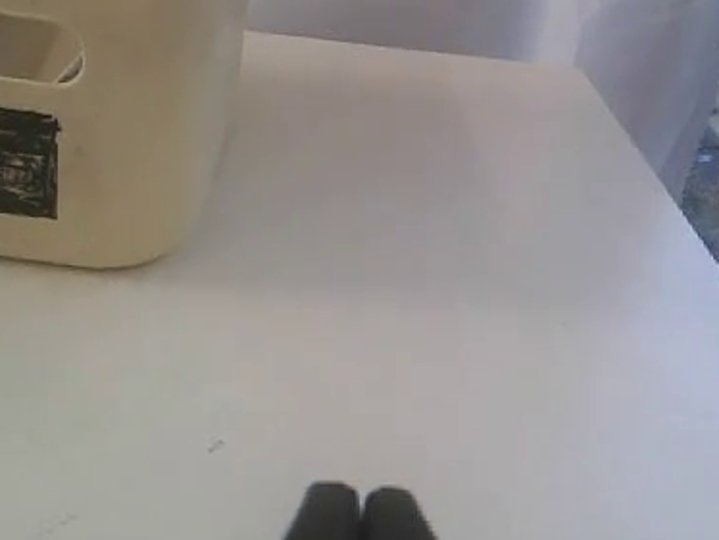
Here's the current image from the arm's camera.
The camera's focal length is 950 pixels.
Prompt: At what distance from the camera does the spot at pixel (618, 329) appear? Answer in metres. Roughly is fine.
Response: Approximately 0.45 metres

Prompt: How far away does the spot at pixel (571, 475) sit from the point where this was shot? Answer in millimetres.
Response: Approximately 362 millimetres

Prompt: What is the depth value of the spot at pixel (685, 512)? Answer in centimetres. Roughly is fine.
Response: Approximately 35 centimetres

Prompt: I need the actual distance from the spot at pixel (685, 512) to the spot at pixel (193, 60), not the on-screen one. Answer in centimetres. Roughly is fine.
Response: Approximately 26 centimetres

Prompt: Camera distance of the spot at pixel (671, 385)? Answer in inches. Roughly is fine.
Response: Approximately 16 inches

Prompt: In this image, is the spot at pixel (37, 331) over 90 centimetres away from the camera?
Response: No

